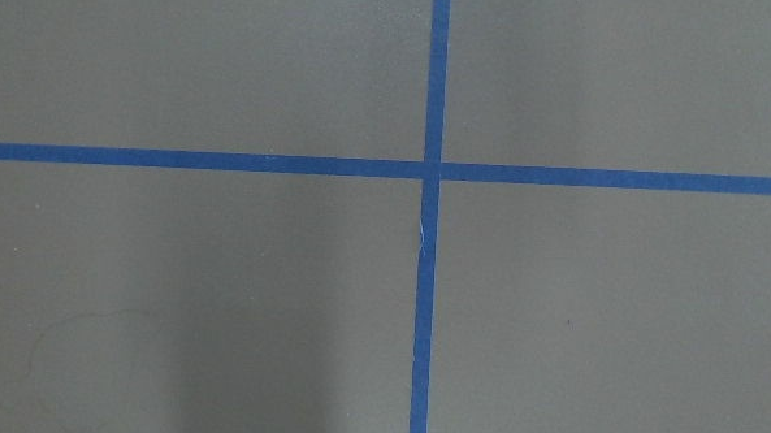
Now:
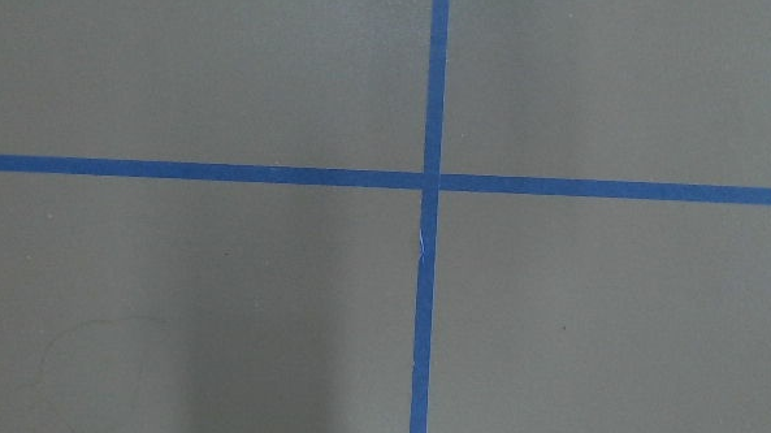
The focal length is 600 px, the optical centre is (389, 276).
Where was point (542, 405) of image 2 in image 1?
[546, 400]
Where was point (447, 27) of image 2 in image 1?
[449, 10]
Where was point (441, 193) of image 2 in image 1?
[442, 182]
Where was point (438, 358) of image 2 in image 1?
[439, 353]
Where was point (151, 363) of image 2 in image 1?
[143, 358]
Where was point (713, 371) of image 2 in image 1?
[720, 366]
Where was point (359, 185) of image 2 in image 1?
[357, 174]
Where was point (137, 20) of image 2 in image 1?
[126, 1]
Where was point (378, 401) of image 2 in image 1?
[378, 397]
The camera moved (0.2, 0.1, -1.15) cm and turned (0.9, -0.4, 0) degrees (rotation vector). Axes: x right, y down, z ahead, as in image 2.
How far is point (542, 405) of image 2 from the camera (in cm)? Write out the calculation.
Match in image 1: (546, 400)
Lens distortion: small
With the camera's turn undone = (546, 400) rotated by (-0.9, 0.4, 0) degrees = (551, 410)
Disparity in x = 551 - 542 = 9 px, too small to triangulate
Depth by eye ≈ 37.2 cm
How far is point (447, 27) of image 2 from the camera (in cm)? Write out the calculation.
Match in image 1: (449, 10)
Lens distortion: small
With the camera's turn undone = (449, 10) rotated by (-0.9, 0.4, 0) degrees = (453, 21)
Disparity in x = 453 - 447 = 6 px, too small to triangulate
Depth by eye ≈ 37.1 cm
